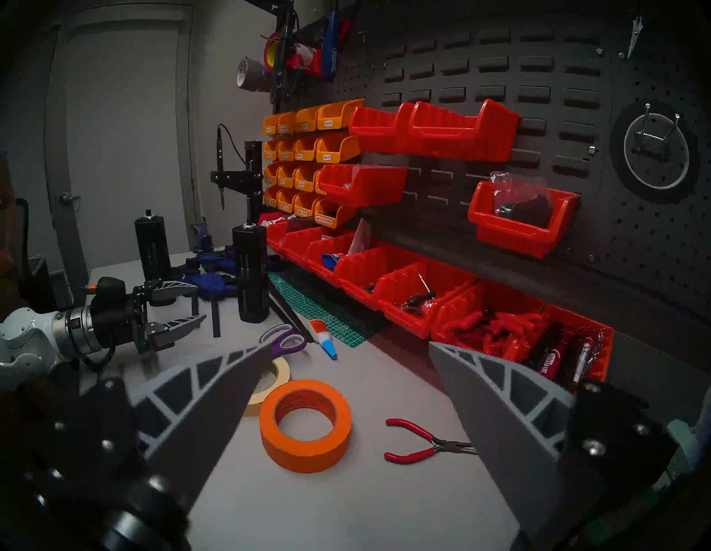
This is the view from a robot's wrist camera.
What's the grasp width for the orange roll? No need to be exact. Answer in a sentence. The orange roll measures 109 millimeters across.
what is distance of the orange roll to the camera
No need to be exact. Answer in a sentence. In this image, the depth of the orange roll is roughly 288 millimeters.
